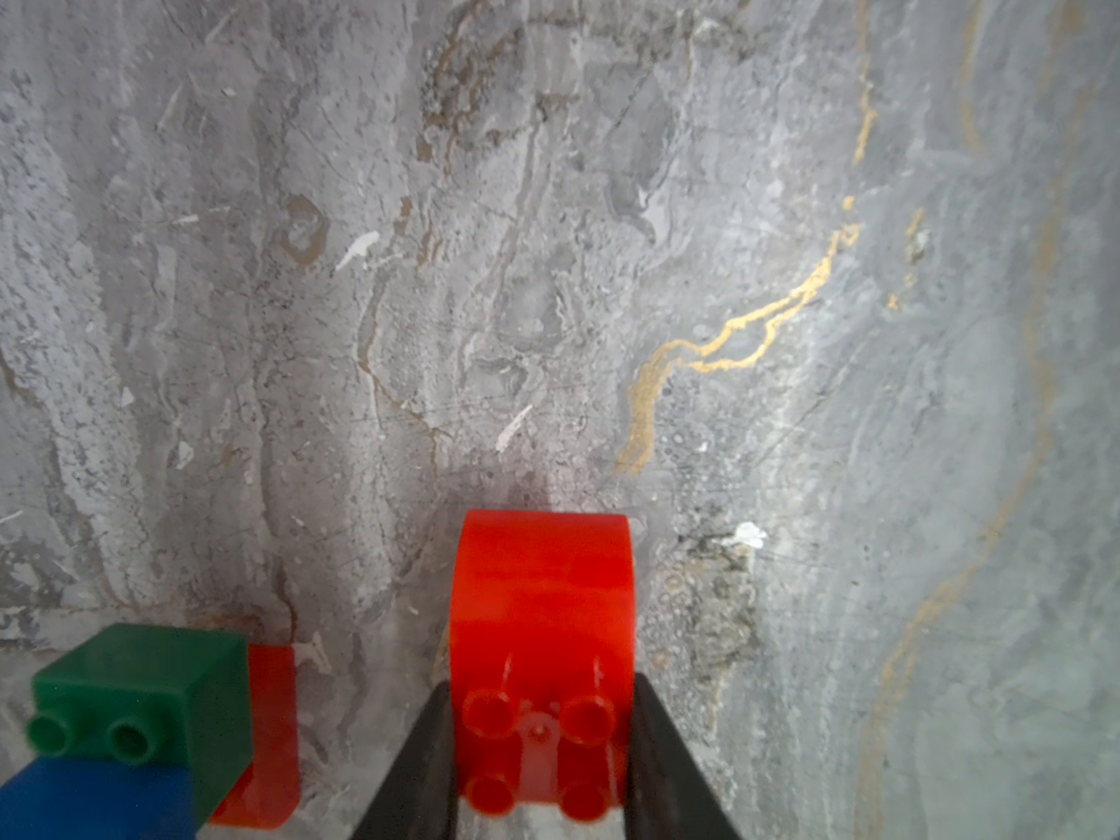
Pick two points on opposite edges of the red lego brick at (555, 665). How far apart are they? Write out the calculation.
True span ~ 3.1 cm
Edges: (450, 663), (632, 668)
Span in pixels = sqrt((632 - 450)**2 + (668 - 663)**2) = 182 px
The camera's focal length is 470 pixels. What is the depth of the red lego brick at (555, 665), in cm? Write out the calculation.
Distance from the camera = focal length * true span / span in pixels = 470 * 3.1 / 182 = 8.0 cm
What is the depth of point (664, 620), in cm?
12.5
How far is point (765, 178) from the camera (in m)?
0.11
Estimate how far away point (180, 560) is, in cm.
12.7
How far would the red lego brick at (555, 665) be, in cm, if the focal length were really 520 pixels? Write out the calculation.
Distance from the camera = focal length * true span / span in pixels = 520 * 3.1 / 182 = 8.9 cm
